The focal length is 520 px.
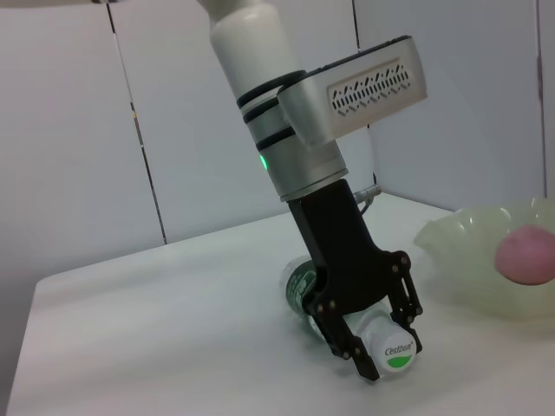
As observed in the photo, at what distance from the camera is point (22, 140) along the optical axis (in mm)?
760

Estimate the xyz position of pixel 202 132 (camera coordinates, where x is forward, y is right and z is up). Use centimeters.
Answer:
(84.9, -13.1, 12.5)

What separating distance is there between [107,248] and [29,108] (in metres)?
0.235

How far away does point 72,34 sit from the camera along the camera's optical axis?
2.475 ft

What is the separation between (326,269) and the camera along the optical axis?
0.375 metres

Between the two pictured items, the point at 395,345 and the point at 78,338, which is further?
the point at 78,338

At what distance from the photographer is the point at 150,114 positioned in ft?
2.674

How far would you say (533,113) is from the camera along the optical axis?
23.82 inches

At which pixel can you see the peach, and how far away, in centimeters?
[526, 255], 50.1 centimeters

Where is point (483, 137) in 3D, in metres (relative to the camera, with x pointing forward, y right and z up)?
(0.689, 0.261, 0.094)

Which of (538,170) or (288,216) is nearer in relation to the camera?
(538,170)

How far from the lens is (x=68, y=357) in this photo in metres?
0.531

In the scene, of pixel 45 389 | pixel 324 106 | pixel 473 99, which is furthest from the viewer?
pixel 473 99

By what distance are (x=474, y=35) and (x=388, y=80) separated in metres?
0.383

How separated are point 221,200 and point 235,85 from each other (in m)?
0.515

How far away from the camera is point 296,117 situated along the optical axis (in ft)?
1.107

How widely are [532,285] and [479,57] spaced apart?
304 millimetres

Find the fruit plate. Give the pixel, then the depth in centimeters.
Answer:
(468,251), 56.2 centimeters

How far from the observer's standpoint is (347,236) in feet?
1.235
